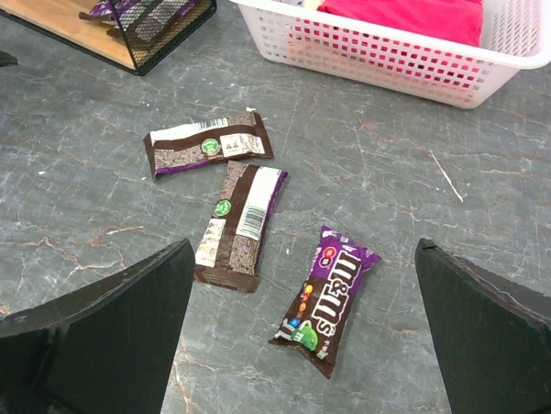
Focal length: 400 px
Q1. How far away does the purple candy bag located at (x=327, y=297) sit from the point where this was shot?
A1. Close to 315 mm.

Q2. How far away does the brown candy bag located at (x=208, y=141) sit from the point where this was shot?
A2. Close to 412 mm.

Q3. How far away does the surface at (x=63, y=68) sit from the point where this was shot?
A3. Close to 503 mm.

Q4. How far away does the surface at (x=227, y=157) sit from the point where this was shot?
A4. Close to 411 mm.

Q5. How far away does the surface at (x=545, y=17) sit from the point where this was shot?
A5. Close to 378 mm.

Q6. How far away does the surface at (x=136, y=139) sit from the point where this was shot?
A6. Close to 443 mm.

